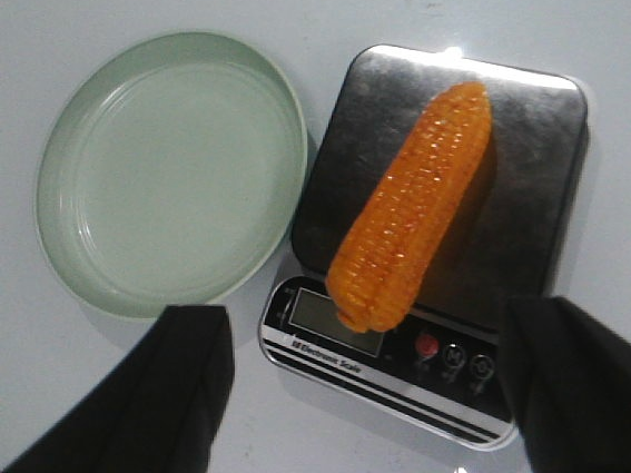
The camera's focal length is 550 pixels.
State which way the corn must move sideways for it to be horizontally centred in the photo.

Left

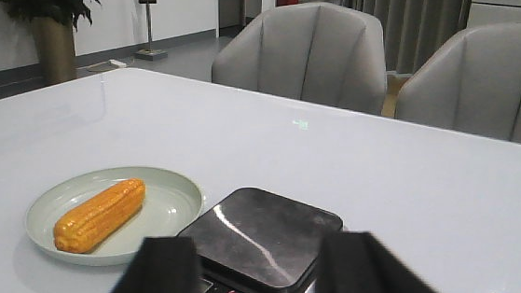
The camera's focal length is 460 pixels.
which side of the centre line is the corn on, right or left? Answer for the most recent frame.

Left

